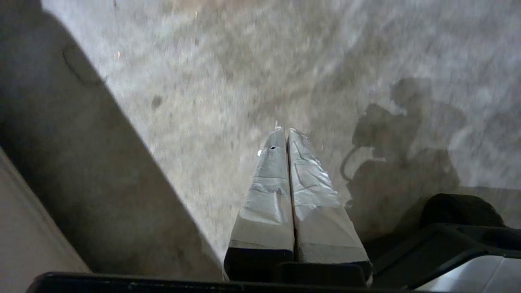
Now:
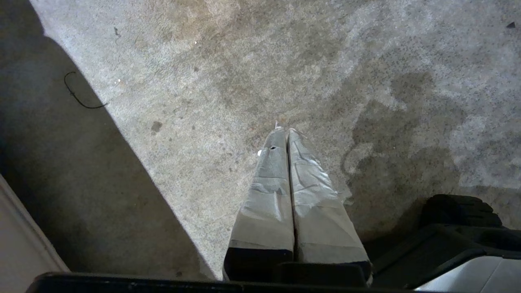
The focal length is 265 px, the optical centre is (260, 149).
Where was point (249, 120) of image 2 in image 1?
[250, 93]
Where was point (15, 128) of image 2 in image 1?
[14, 105]
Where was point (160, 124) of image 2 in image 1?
[161, 99]
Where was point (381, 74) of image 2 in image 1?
[385, 45]
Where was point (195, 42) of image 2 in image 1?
[196, 14]
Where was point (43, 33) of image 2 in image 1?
[41, 7]
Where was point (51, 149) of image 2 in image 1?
[51, 126]
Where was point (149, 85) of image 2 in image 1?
[149, 59]
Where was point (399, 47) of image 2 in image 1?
[402, 17]
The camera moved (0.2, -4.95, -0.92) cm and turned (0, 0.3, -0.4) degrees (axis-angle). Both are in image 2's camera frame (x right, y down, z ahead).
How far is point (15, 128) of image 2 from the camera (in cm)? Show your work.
Match in image 1: (14, 105)
Lens distortion: small
With the camera's turn undone = (14, 105) rotated by (0, -0.3, 0.4) degrees = (12, 103)
Shift in y = 103 - 128 = -25 px
Pixels from centre = 103 - 149 = -46 px
Depth = (focal length × move down - pixels from centre × move ahead) / shift = (265 × (-4.95) - (-46) × (-0.92)) / (-25) = (-1311.75 - 42.32) / (-25) = -1354.07 / (-25) = 54.2 cm
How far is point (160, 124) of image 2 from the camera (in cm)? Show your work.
Match in image 1: (161, 99)
Lens distortion: small
With the camera's turn undone = (161, 99) rotated by (0, -0.3, 0.4) degrees = (160, 98)
Shift in y = 98 - 124 = -26 px
Pixels from centre = 98 - 149 = -51 px
Depth = (focal length × move down - pixels from centre × move ahead) / shift = (265 × (-4.95) - (-51) × (-0.92)) / (-26) = (-1311.75 - 46.92) / (-26) = -1358.67 / (-26) = 52.3 cm
